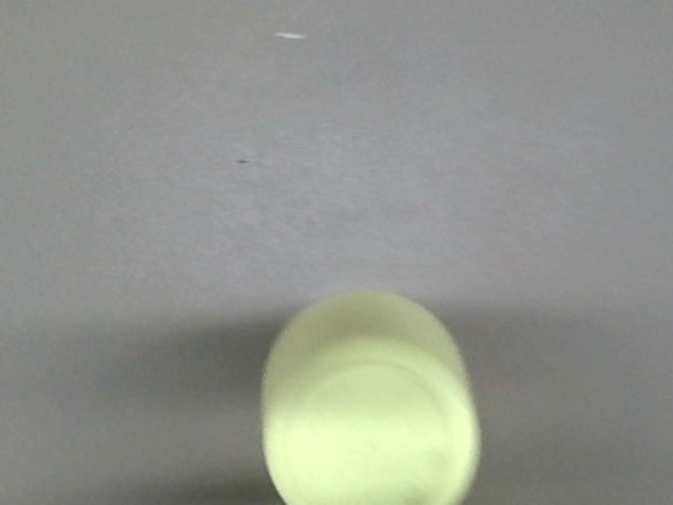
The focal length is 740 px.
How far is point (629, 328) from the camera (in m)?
0.279
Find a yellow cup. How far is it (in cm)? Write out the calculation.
Pixel: (373, 439)
Endpoints: (264, 440), (470, 398)
Size in the image = √((470 − 264)² + (440 − 398)²) = 210 px
Physical size ≈ 5.7 cm
Distance from the camera = focal length × physical size / size in the image = 740 × 5.7 / 210 = 20.1 cm
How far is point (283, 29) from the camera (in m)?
0.272
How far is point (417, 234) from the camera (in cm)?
27.6
